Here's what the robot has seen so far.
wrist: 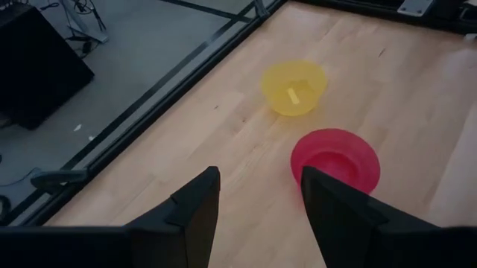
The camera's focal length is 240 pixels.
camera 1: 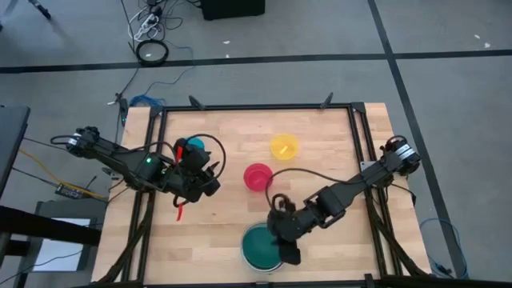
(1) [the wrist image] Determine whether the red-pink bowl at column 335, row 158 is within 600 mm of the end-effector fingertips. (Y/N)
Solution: Y
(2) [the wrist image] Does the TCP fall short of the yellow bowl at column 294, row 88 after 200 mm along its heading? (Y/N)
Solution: Y
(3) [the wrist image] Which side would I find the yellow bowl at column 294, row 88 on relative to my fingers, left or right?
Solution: right
